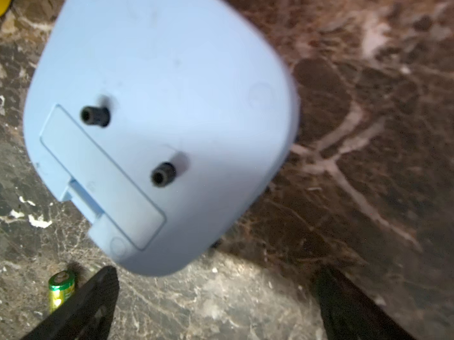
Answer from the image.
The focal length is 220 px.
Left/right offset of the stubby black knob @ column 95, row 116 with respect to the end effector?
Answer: left 3.9 centimetres
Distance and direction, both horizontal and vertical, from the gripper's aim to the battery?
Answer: left 9.5 centimetres, down 3.7 centimetres
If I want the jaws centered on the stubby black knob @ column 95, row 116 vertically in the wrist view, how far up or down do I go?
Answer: up 6.7 centimetres
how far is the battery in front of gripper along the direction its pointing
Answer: approximately 2.1 centimetres
